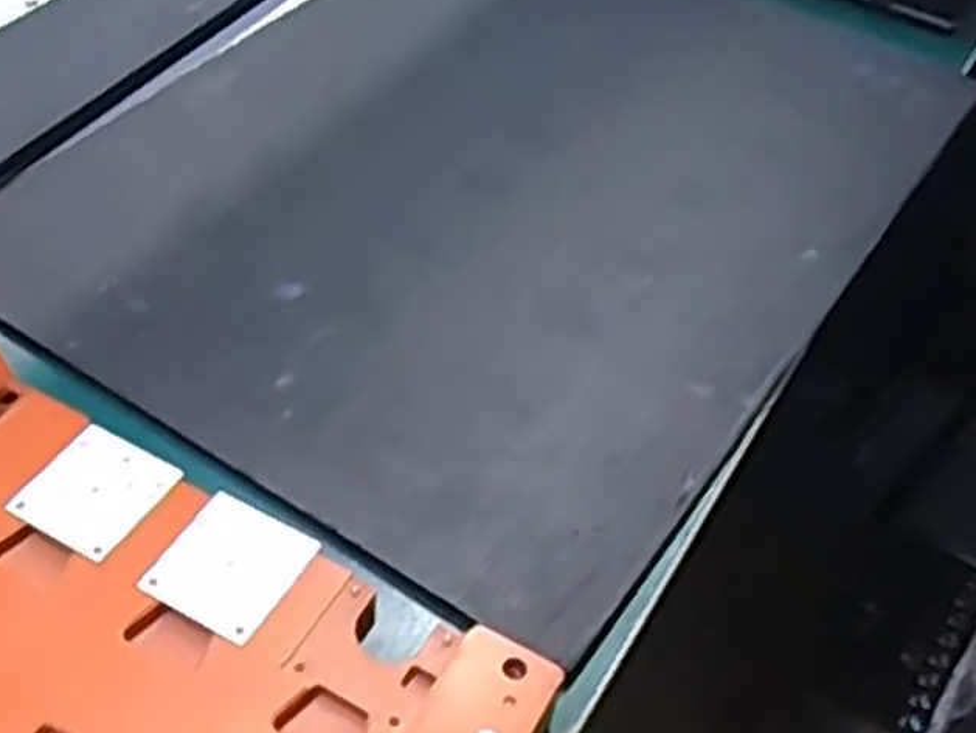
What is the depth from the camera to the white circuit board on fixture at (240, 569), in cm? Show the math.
Opposite edges: (270, 516), (187, 619)
Actual size across the line of sight ≈ 4.6 cm
Size in the image = sqrt((270 - 187)^2 + (619 - 516)^2) = 132 px
Focal length ≈ 1180 px
Depth = focal length * actual size / size in the image = 1180 * 4.6 / 132 = 41.1 cm
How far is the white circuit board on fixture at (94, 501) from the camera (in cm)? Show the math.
Opposite edges: (6, 511), (182, 472)
Actual size across the line of sight ≈ 6.5 cm
Size in the image = sqrt((182 - 6)^2 + (511 - 472)^2) = 180 px
Depth = focal length * actual size / size in the image = 1180 * 6.5 / 180 = 42.6 cm
